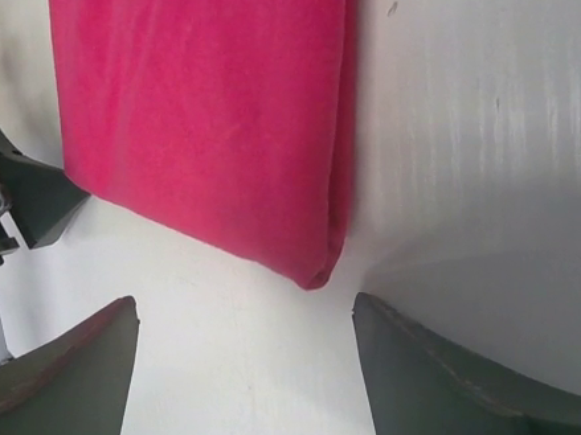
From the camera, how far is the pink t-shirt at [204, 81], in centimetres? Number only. 16.7
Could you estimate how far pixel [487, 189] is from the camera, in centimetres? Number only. 12.0
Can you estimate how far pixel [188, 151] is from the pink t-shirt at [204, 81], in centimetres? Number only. 2.6
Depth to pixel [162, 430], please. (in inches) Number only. 11.5
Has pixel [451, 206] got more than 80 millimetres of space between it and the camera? yes
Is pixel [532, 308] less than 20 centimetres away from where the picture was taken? yes
